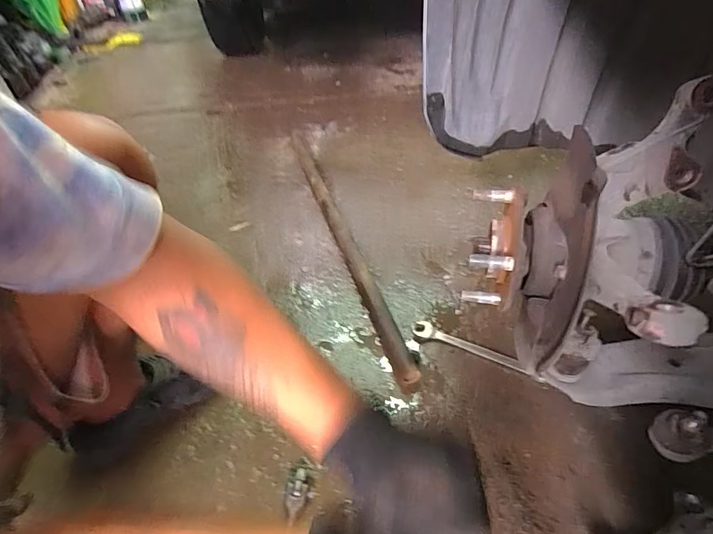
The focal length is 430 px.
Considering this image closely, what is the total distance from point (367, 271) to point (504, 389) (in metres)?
0.324

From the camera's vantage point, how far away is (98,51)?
2.036 meters

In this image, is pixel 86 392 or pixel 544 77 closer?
pixel 86 392

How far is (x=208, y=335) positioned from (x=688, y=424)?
1.270ft

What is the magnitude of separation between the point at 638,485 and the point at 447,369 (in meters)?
0.283

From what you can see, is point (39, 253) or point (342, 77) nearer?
point (39, 253)

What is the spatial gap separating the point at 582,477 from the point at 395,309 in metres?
0.382

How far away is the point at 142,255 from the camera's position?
0.810 ft

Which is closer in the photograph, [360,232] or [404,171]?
[360,232]

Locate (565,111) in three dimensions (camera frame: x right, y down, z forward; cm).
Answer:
(29.9, -22.2, 61.0)

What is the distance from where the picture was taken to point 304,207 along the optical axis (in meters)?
1.063

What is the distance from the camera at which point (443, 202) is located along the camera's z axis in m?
1.047

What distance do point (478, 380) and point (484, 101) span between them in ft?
1.377

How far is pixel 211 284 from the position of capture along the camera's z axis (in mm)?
300

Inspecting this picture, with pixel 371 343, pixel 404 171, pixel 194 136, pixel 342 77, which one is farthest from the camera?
pixel 342 77

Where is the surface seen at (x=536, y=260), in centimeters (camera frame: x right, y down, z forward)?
(15.9, -0.6, 37.6)

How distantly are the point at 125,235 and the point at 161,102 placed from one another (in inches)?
65.98

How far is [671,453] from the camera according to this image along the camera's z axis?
1.211 ft

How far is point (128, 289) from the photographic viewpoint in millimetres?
293

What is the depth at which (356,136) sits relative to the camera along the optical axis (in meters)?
1.316

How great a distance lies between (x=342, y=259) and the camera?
2.966 ft

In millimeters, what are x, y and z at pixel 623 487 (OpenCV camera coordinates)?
(337, 279, 540)

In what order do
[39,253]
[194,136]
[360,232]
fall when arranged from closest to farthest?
[39,253]
[360,232]
[194,136]
